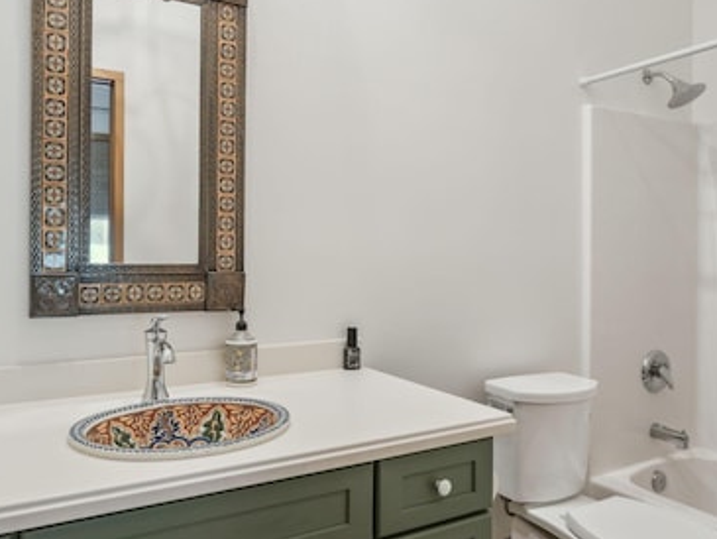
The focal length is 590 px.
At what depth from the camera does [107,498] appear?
86cm

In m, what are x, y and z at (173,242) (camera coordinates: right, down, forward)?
(-0.48, -0.07, 1.48)

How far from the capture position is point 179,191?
1485mm

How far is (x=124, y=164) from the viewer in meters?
1.40

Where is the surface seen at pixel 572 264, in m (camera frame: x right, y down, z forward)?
(0.81, -0.02, 2.38)

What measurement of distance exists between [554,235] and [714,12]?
1.33m

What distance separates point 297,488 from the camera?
3.53 feet

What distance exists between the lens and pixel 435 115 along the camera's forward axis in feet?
6.53

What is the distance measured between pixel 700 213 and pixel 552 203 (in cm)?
83

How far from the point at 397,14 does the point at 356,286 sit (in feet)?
2.86

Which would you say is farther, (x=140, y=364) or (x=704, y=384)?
(x=704, y=384)

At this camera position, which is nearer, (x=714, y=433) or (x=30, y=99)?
(x=30, y=99)

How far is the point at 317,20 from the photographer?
1.73 metres

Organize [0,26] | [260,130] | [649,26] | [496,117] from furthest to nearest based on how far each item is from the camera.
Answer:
1. [649,26]
2. [496,117]
3. [260,130]
4. [0,26]

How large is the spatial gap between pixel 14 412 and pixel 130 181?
23.6 inches

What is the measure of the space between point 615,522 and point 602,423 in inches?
27.2

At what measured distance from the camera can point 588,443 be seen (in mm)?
2130

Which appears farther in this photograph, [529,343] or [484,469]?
[529,343]

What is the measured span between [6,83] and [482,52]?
153cm

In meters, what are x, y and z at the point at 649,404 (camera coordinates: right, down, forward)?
(1.16, 0.54, 2.55)

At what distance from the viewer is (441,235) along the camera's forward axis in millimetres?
2008

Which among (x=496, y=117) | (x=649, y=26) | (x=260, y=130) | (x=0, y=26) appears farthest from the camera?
(x=649, y=26)

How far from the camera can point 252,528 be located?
1027 millimetres
